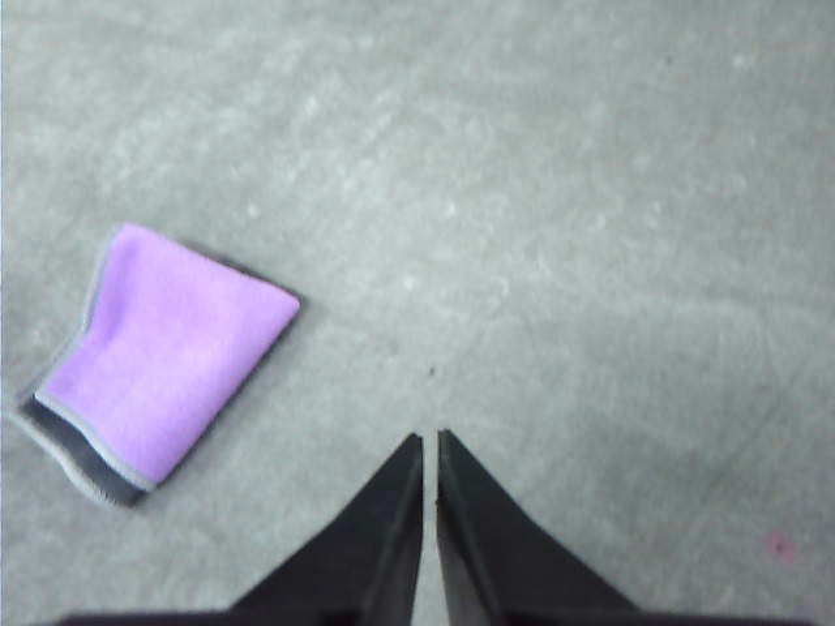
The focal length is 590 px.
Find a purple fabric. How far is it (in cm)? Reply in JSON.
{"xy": [180, 325], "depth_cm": 31.3}
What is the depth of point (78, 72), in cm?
52.4
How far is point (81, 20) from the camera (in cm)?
57.4
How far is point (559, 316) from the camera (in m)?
0.292
